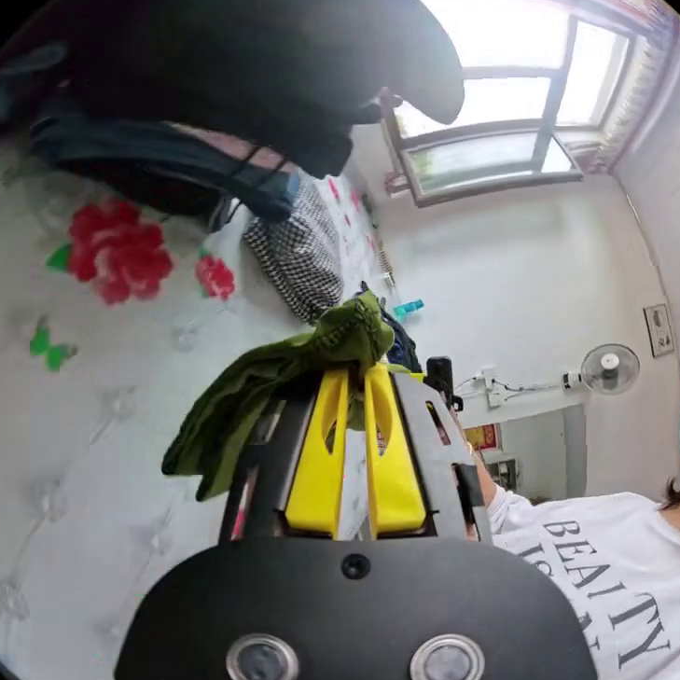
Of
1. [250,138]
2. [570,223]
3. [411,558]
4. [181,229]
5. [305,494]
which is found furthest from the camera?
[570,223]

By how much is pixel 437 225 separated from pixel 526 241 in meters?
0.772

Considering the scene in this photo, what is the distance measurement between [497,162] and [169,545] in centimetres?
290.9

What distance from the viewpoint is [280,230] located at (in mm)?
476

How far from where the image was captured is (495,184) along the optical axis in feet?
5.302

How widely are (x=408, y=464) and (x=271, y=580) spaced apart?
50 millimetres

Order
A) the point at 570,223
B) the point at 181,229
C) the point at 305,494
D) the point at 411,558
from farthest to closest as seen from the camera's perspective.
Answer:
the point at 570,223 > the point at 181,229 > the point at 305,494 > the point at 411,558

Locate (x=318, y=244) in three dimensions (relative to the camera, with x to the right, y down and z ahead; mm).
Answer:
(-46, -199, 535)

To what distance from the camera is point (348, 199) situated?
154.5 centimetres

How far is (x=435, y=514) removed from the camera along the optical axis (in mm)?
56

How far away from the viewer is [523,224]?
175.8 cm

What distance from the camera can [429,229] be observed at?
6.812ft

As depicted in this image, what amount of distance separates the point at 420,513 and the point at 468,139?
2.636 m

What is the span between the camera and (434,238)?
81.13 inches

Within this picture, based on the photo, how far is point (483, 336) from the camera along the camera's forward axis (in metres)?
1.881

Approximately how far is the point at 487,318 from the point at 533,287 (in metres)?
0.473

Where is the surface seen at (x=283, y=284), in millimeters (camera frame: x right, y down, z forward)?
(-123, -122, 558)

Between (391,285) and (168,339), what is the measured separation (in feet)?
6.258

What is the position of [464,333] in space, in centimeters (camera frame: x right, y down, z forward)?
(98.8, -6.6, 194.0)

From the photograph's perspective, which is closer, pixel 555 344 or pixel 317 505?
pixel 317 505

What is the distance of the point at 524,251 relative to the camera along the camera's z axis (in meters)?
1.759

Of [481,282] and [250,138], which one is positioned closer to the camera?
[250,138]

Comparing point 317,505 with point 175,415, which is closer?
point 317,505
